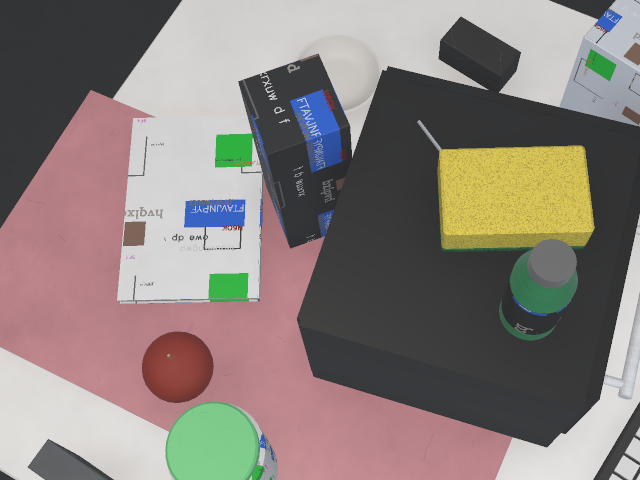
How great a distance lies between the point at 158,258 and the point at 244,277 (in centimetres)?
8.8

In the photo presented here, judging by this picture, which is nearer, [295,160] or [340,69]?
[295,160]

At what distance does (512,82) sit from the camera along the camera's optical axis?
978 mm

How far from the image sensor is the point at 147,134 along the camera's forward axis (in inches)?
37.98

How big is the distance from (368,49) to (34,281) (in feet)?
1.37

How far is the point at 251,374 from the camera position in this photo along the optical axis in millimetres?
873

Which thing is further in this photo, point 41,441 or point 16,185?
point 16,185

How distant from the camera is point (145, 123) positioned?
970 millimetres

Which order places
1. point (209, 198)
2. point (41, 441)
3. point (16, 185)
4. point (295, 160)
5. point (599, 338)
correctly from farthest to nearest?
point (16, 185), point (209, 198), point (41, 441), point (295, 160), point (599, 338)

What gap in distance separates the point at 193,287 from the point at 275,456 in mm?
182

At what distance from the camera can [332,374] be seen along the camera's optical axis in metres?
0.83

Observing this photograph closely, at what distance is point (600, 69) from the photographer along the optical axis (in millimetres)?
779

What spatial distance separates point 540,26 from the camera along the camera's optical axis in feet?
3.29

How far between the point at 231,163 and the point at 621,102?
1.250 feet

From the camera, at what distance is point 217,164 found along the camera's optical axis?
3.105ft

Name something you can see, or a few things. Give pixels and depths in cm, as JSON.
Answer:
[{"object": "book", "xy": [192, 212], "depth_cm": 92.8}, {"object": "sponge", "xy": [513, 198], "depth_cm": 70.6}]

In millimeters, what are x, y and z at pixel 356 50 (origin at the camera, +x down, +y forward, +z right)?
(-202, 992, 39)

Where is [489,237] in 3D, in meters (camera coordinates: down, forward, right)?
(-0.002, 0.704, 0.128)
